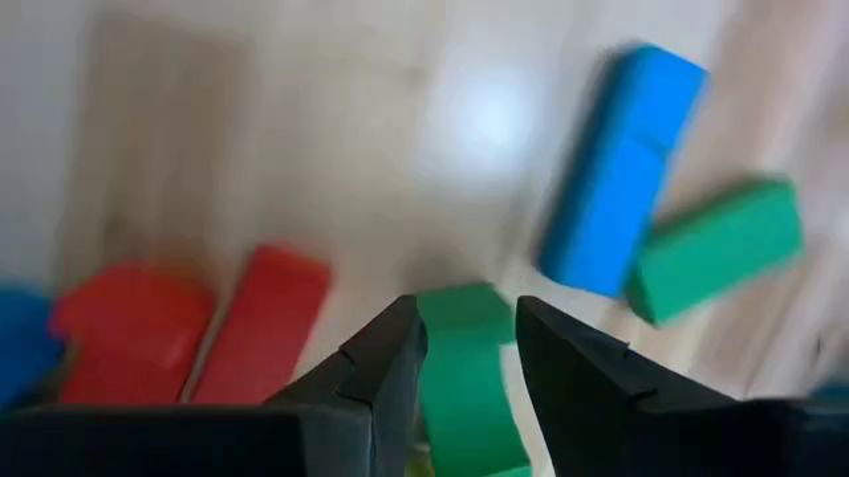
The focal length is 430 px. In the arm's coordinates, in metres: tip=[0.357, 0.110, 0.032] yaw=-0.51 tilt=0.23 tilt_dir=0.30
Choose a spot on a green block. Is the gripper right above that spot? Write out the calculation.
Green block: pixel (463, 357)
Going straight down, the gripper lands at: (448, 279)
Error right in the image ≈ 0.000 m
Error up in the image ≈ -0.014 m
Image right, in the arm's axes = (cos(yaw), sin(yaw)) = (cos(-0.51), sin(-0.51)) = (0.873, -0.488)
Image up, in the arm's axes = (-sin(yaw), cos(yaw)) = (0.488, 0.873)
Move = error right × image right + error up × image up = 0.000 × (0.873, -0.488) + (-0.014) × (0.488, 0.873) = (-0.007, -0.012) m
Goal = tip + move = (0.357, 0.110) + (-0.007, -0.012) = (0.350, 0.098) m
Distance to move = √((-0.007)² + (-0.012)²) = 0.014 m
Lined up (within 0.02 m)? 0.014 < 0.02, so yes
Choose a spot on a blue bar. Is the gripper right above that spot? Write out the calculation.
Blue bar: pixel (621, 167)
Going straight down, the gripper lands at: (448, 279)
Error right in the image ≈ 0.051 m
Error up in the image ≈ 0.036 m
Image right, in the arm's axes = (cos(yaw), sin(yaw)) = (cos(-0.51), sin(-0.51)) = (0.873, -0.488)
Image up, in the arm's axes = (-sin(yaw), cos(yaw)) = (0.488, 0.873)
Move = error right × image right + error up × image up = 0.051 × (0.873, -0.488) + 0.036 × (0.488, 0.873) = (0.062, 0.007) m
Goal = tip + move = (0.357, 0.110) + (0.062, 0.007) = (0.419, 0.117) m
Distance to move = √(0.062² + 0.007²) = 0.062 m
Lined up (within 0.02 m)? 0.062 ≥ 0.02, so no
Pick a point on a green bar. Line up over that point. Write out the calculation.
Green bar: pixel (717, 249)
Going straight down, the gripper lands at: (448, 279)
Error right in the image ≈ 0.090 m
Error up in the image ≈ 0.010 m
Image right, in the arm's axes = (cos(yaw), sin(yaw)) = (cos(-0.51), sin(-0.51)) = (0.873, -0.488)
Image up, in the arm's axes = (-sin(yaw), cos(yaw)) = (0.488, 0.873)
Move = error right × image right + error up × image up = 0.090 × (0.873, -0.488) + 0.010 × (0.488, 0.873) = (0.083, -0.035) m
Goal = tip + move = (0.357, 0.110) + (0.083, -0.035) = (0.440, 0.075) m
Distance to move = √(0.083² + (-0.035)²) = 0.090 m
Lined up before the move (within 0.02 m)? 0.090 ≥ 0.02, so no
